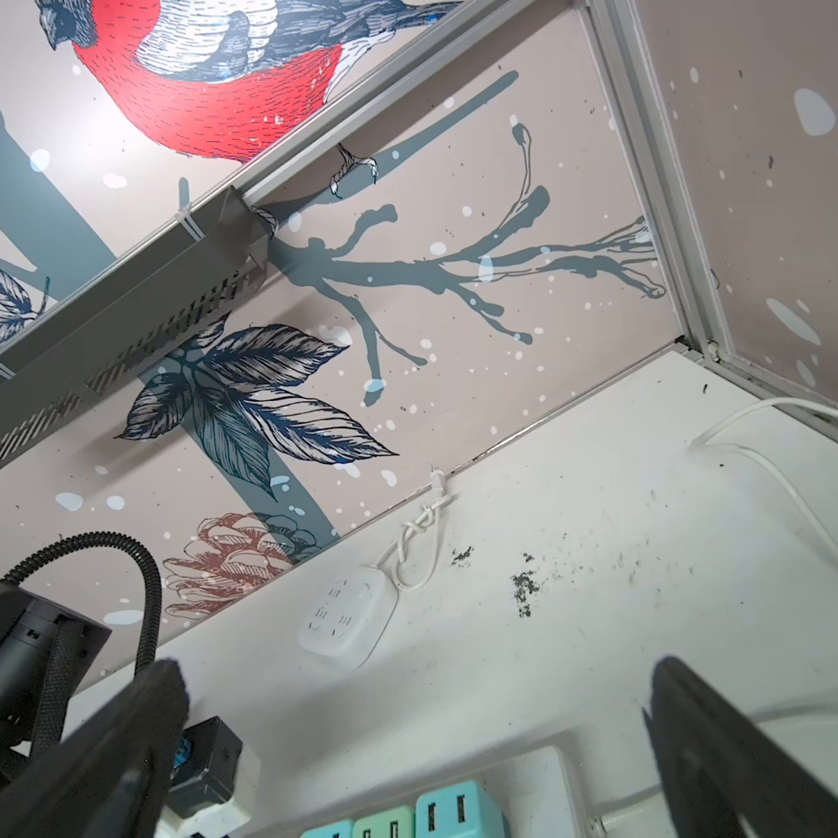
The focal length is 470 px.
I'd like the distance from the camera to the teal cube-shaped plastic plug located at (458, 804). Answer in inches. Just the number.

10.2

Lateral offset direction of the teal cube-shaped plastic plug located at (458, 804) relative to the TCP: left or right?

right

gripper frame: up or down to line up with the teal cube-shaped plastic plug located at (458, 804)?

down

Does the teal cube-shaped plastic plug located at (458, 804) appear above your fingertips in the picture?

no

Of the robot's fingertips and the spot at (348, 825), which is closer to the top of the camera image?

the robot's fingertips

